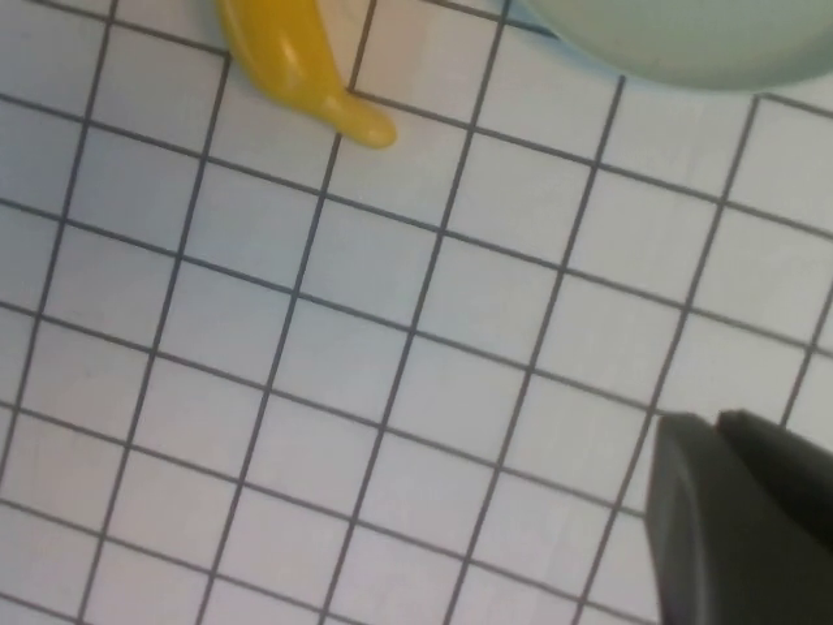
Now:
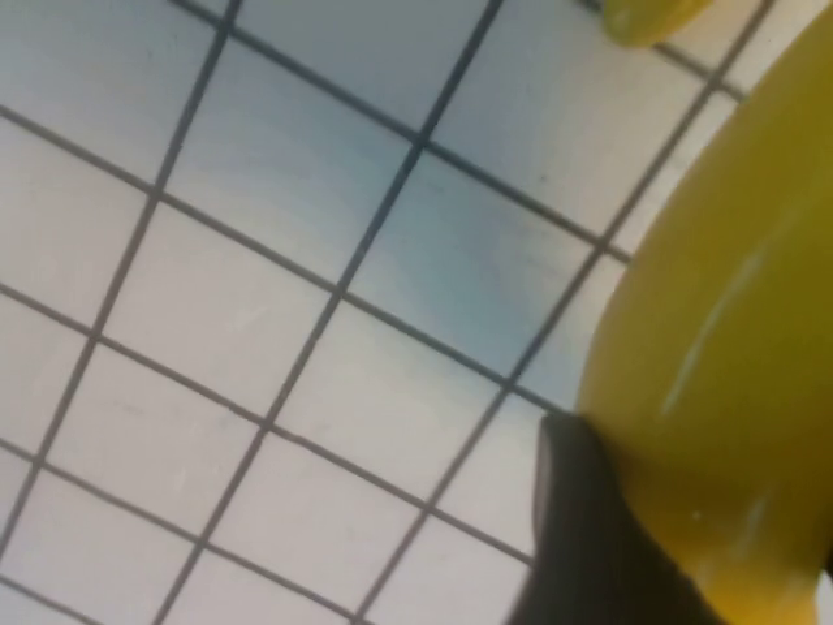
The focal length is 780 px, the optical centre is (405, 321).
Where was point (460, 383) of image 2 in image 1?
out of view
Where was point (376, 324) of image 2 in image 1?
out of view
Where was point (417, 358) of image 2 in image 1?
out of view
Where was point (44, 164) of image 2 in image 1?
out of view
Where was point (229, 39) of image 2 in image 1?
out of view
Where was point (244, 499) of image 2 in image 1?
[101, 101]
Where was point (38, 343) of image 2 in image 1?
out of view
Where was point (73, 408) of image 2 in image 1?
out of view
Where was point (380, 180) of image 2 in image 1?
out of view
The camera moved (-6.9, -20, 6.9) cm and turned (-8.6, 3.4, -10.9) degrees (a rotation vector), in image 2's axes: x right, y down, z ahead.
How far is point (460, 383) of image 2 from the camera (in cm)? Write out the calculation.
In image 1: out of view, so can't triangulate
Estimated depth ~ 20.2 cm
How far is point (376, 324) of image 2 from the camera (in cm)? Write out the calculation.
In image 1: out of view, so can't triangulate
Estimated depth ~ 19.6 cm
